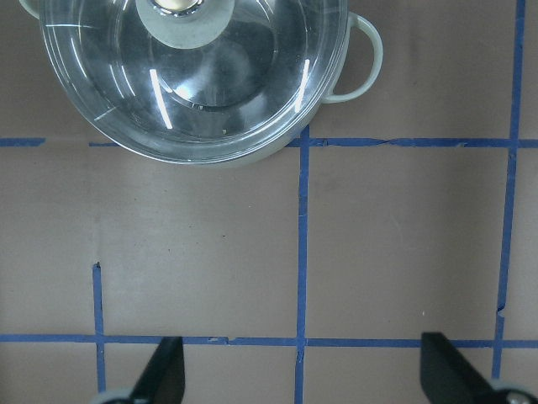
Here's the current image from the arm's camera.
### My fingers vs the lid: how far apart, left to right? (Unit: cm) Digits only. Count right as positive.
-9.4

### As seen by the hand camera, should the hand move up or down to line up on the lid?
up

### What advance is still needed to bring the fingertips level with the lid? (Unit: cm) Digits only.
27.0

